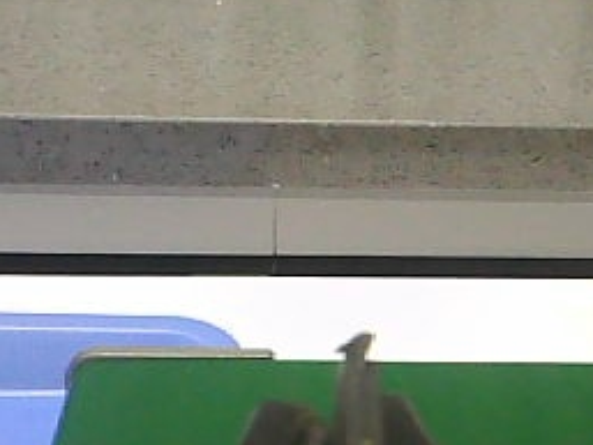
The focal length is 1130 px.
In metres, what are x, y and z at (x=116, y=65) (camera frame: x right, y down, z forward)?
(-0.102, -0.089, 0.643)

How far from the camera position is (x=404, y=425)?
10.7 centimetres

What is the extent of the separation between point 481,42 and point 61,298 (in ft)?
0.957

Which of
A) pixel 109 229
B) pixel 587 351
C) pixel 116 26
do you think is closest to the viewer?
pixel 587 351

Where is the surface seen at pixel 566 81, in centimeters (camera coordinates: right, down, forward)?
(15.1, -7.9, 62.8)

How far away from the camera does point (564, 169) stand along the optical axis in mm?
592

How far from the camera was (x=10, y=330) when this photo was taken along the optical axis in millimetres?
524

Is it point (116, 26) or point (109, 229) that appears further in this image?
point (116, 26)

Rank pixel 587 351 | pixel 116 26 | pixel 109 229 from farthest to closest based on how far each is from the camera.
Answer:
pixel 116 26 → pixel 109 229 → pixel 587 351

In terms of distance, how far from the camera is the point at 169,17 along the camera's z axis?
28.41 inches

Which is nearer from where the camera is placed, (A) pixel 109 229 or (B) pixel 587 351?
(B) pixel 587 351

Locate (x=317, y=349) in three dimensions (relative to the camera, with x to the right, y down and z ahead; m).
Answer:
(0.011, 0.064, 0.571)

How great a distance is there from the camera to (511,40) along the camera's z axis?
690 millimetres

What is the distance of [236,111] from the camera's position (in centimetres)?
59.0

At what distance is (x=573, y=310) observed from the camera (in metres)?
0.598

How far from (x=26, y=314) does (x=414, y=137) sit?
21.2 cm

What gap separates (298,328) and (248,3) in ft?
0.851

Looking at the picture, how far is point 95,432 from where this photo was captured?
1.336ft

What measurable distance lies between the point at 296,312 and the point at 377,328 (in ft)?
0.148

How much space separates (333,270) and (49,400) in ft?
0.590

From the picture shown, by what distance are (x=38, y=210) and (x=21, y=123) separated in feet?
0.179

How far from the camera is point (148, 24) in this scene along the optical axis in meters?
0.707
